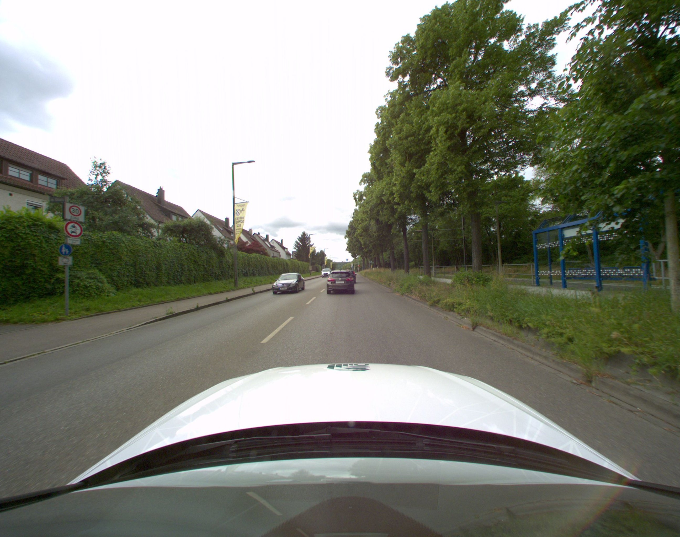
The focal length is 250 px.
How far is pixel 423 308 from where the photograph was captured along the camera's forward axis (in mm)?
9686

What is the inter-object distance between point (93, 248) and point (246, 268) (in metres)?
17.7

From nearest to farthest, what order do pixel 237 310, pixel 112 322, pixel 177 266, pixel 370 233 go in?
pixel 112 322 < pixel 237 310 < pixel 177 266 < pixel 370 233

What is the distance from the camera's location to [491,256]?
119ft

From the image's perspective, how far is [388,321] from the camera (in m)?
7.40

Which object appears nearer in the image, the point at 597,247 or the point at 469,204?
the point at 597,247

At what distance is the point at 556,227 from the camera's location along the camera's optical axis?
361 inches

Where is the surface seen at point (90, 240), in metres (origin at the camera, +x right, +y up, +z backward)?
(-11.90, 1.23, -11.89)

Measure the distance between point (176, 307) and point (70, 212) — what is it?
197 inches

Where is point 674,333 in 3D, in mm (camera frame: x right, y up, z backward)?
(3639, -720, -2808)

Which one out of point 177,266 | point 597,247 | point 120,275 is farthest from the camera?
point 177,266

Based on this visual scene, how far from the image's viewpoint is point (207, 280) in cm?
2074

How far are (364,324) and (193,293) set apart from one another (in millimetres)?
13642

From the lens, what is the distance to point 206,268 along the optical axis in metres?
20.5

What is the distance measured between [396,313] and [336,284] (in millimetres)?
7025

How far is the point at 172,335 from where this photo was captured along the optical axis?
670 cm

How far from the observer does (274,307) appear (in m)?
11.1

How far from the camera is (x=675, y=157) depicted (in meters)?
3.46

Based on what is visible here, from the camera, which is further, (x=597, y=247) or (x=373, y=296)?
(x=373, y=296)

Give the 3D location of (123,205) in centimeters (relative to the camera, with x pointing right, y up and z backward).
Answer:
(-1404, 384, -1616)

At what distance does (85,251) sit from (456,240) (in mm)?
43053

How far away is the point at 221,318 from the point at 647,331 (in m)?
10.1
